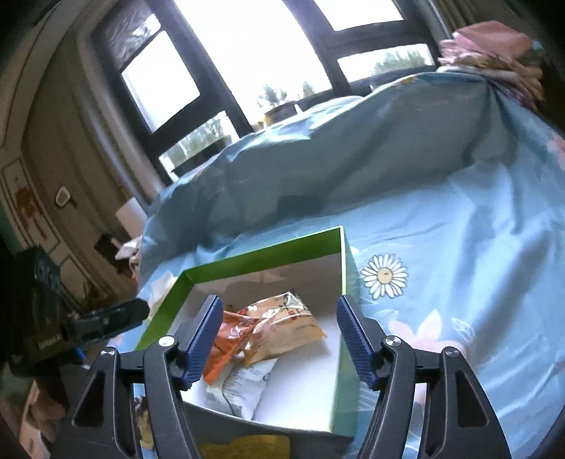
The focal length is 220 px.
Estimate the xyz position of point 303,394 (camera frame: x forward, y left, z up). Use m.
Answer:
(0.166, -0.021, -0.142)

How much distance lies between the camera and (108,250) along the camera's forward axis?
108.7 centimetres

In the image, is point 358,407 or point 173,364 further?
point 358,407

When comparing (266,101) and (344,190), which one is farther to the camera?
(266,101)

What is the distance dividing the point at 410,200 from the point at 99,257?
2350 mm

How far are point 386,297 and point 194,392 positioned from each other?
25.7cm

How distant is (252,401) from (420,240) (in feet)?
0.884

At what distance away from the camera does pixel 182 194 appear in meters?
0.612

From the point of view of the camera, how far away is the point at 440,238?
22.3 cm

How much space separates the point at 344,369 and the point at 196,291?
0.298 metres

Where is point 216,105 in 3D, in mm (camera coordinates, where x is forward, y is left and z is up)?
(997, 352, 752)

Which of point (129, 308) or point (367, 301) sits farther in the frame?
point (367, 301)

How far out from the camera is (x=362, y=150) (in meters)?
0.401

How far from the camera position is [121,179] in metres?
1.053

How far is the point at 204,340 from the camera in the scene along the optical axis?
8.7cm

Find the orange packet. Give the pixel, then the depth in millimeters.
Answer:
(230, 335), 192 millimeters

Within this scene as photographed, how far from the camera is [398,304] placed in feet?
0.641

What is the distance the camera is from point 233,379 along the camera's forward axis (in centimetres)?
17.3
